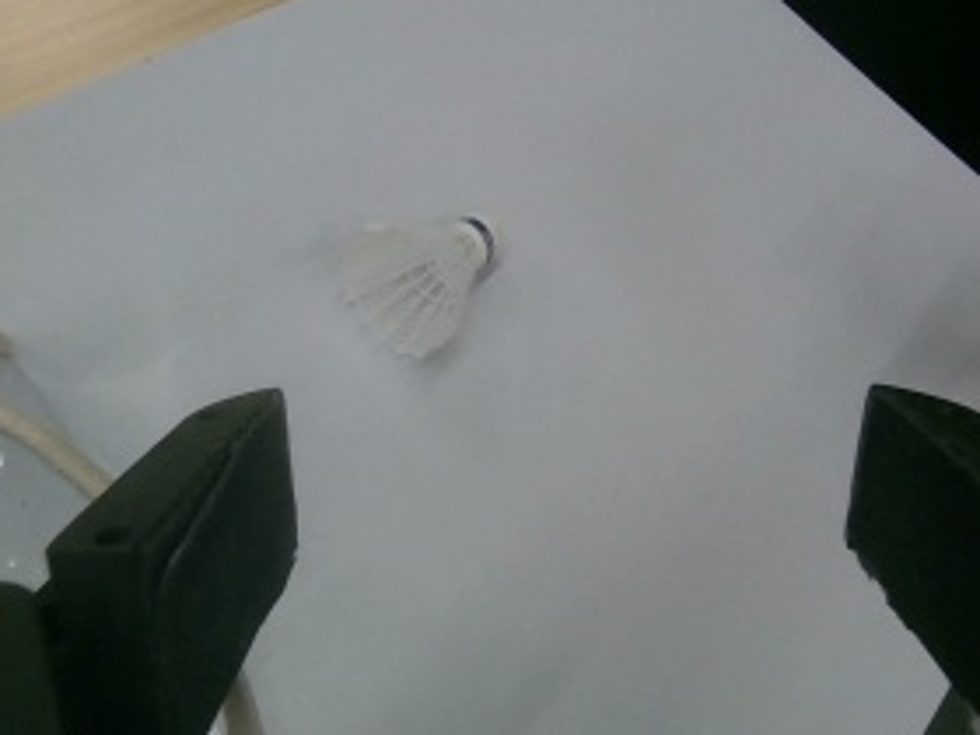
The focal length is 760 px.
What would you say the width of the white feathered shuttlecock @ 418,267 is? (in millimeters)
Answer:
About 61 millimeters.
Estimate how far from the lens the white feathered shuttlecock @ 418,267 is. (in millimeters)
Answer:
About 378 millimeters.
